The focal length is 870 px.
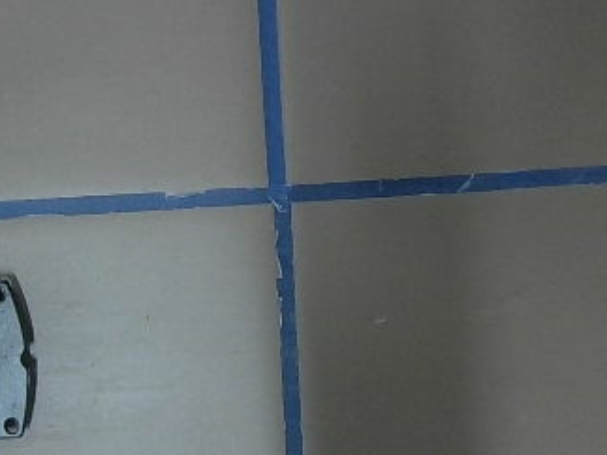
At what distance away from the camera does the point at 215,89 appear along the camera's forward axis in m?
0.475

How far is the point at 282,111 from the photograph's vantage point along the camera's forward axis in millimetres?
478

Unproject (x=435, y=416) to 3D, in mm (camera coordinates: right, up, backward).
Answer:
(74, -107, -497)

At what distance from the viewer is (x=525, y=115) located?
1.596ft

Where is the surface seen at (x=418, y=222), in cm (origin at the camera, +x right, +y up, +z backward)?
(6.3, 0.2, -48.8)

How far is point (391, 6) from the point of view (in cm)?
47.8

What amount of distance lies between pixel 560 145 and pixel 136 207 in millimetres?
236

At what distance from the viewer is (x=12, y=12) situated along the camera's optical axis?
465 mm

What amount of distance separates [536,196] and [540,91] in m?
0.057

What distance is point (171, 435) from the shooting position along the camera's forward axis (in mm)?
489

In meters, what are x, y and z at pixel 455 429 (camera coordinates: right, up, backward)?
(0.086, -0.115, -0.498)

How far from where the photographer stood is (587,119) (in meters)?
0.489

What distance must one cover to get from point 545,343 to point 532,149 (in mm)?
109

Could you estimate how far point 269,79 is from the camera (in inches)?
18.76

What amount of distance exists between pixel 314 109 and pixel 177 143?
7.7 cm

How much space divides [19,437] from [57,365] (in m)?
0.045

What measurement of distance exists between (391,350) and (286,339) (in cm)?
6.0

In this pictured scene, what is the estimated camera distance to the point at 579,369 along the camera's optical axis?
500 mm
